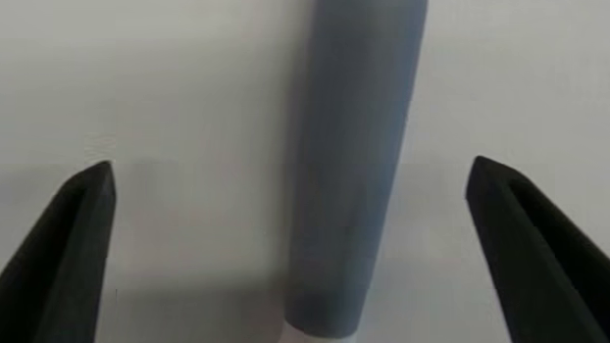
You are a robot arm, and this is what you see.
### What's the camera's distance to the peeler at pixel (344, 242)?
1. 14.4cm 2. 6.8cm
1.

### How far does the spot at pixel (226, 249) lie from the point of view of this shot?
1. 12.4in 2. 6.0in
2.

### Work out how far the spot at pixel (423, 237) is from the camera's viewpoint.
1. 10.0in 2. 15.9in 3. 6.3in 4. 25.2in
3.

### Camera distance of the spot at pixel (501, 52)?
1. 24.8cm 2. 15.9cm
2.

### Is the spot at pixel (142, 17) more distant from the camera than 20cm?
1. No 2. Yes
1.

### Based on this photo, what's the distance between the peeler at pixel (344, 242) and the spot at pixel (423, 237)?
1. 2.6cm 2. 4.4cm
1.

